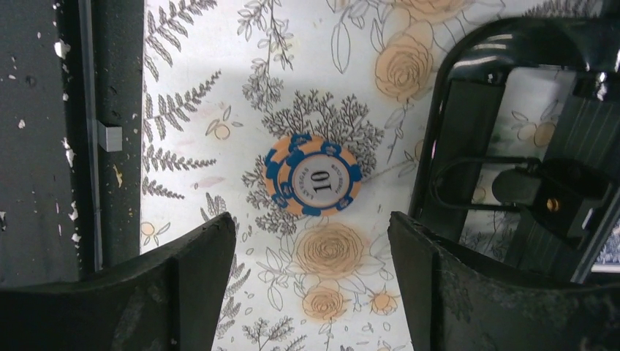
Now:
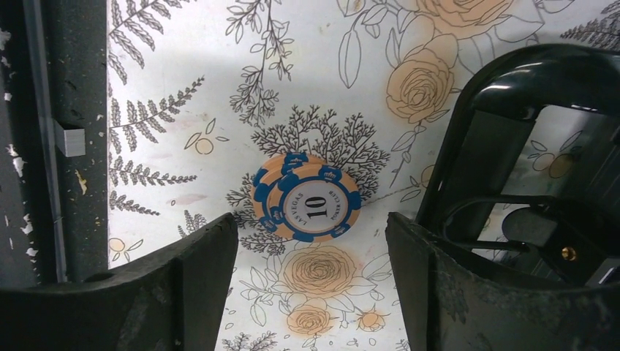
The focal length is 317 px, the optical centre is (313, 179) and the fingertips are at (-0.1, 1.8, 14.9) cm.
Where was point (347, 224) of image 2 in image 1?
[350, 197]
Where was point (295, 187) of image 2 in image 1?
[300, 162]
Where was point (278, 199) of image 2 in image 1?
[287, 175]
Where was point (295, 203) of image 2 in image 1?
[301, 178]
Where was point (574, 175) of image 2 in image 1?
[553, 137]
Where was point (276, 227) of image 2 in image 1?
[287, 203]
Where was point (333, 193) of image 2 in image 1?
[334, 166]
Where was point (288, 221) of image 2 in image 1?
[297, 196]
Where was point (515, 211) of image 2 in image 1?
[502, 173]
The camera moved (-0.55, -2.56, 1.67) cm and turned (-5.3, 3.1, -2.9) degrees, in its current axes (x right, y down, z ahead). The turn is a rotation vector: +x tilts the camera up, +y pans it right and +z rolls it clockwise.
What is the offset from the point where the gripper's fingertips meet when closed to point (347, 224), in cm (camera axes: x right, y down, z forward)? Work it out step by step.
Same point in image 1: (350, 197)
Lens distortion: small
With the camera's turn undone = (350, 197) rotated by (5.3, -3.1, 2.9) degrees = (332, 169)
Parallax in y = 169 − 224 = -55 px
Pixels from centre = 169 − 179 = -10 px
Depth = (focal length × move down − pixels from centre × move ahead) ÷ parallax = (317 × (-2.56) − (-10) × 1.67) ÷ (-55) = (-811.52 − (-16.7)) ÷ (-55) = -794.82 ÷ (-55) = 14.5 cm
Right of the camera = (x − centre x) × depth ÷ focal length = (347 − 313) × 14.5 ÷ 317 = 1.6 cm
Down from the camera = (y − centre y) × depth ÷ focal length = (224 − 179) × 14.5 ÷ 317 = 2.1 cm
Offset = (right, down, depth) − fingertips = (1.6, 2.1, 14.5) − (-0.1, 1.8, 14.9) = (1.7, 0.3, -0.4) cm
Is that point where the fingertips would close? yes
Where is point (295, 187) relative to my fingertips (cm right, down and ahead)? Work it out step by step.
Same point in image 1: (300, 162)
Lens distortion: small
With the camera's turn undone = (300, 162) rotated by (5.3, -3.1, 2.9) degrees = (284, 131)
Parallax in y = 131 − 187 = -56 px
Pixels from centre = 131 − 179 = -48 px
Depth = (focal length × move down − pixels from centre × move ahead) ÷ parallax = (317 × (-2.56) − (-48) × 1.67) ÷ (-56) = (-811.52 − (-80.16)) ÷ (-56) = -731.36 ÷ (-56) = 13.1 cm
Right of the camera = (x − centre x) × depth ÷ focal length = (295 − 313) × 13.1 ÷ 317 = -0.7 cm
Down from the camera = (y − centre y) × depth ÷ focal length = (187 − 179) × 13.1 ÷ 317 = 0.3 cm
Offset = (right, down, depth) − fingertips = (-0.7, 0.3, 13.1) − (-0.1, 1.8, 14.9) = (-0.6, -1.5, -1.8) cm
Is that point where the fingertips would close? no
